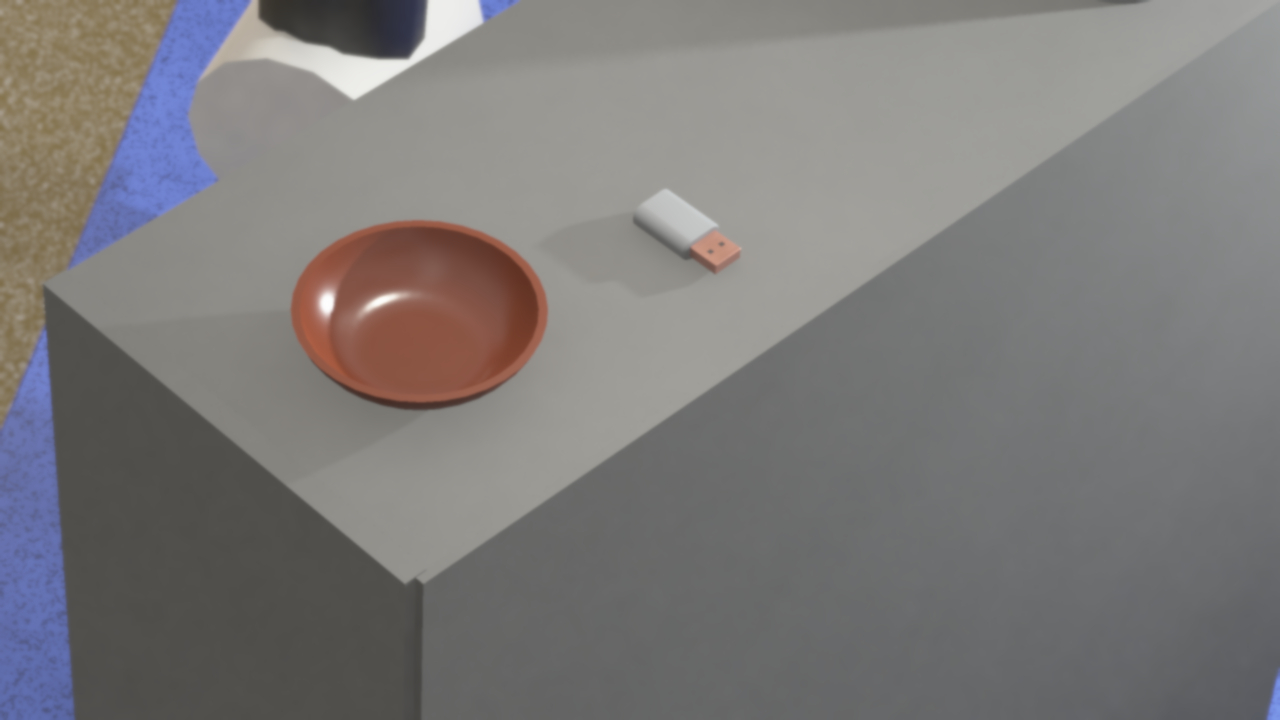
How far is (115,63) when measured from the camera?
368.8 cm

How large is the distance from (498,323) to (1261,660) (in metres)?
0.605

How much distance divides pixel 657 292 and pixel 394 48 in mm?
621

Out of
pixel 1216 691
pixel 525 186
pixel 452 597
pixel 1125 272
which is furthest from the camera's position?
pixel 1216 691

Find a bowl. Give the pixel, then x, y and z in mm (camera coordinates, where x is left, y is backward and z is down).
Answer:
(419,314), at (71, -1405, -15)

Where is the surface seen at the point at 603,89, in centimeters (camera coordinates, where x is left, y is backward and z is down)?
(1.3, -149.1, -9.3)

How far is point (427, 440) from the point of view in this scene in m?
1.372

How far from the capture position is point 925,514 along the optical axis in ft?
5.130

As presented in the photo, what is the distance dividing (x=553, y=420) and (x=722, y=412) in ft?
0.201

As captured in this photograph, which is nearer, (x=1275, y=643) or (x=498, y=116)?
(x=498, y=116)

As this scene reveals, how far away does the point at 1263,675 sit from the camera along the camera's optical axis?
1.908 meters

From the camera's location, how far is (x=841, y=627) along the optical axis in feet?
5.134

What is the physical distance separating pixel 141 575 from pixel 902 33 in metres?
0.325

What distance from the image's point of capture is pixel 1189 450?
1.707 meters

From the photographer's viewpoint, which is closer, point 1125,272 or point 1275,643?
point 1125,272

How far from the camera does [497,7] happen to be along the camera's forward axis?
239.0 cm

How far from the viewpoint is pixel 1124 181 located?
153.0 cm

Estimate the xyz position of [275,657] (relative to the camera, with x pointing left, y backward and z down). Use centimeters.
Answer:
(12.0, -142.2, 9.8)
